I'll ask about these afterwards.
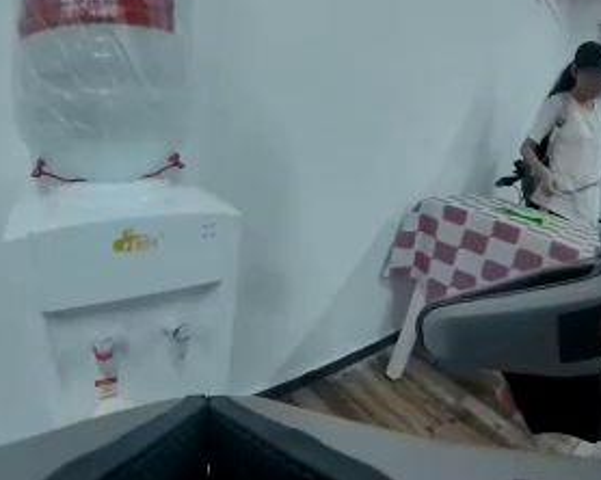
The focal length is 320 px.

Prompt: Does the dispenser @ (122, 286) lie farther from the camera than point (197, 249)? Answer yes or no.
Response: no

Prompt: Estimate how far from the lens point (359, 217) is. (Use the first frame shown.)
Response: 1.054 m

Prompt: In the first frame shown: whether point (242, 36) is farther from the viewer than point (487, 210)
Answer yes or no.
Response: no

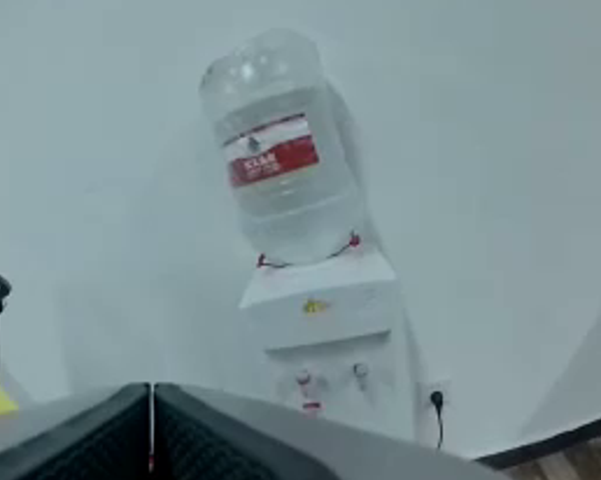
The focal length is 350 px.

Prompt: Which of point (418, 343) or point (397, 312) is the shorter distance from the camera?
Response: point (397, 312)

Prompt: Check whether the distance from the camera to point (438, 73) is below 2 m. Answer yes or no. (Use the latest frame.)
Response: yes

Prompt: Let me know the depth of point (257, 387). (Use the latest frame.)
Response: 1.020 m

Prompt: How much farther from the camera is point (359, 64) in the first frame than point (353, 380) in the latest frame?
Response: 0.135 m

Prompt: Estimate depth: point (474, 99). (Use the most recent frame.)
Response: 0.845 m

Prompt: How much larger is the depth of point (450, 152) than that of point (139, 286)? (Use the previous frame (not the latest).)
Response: 0.972 m

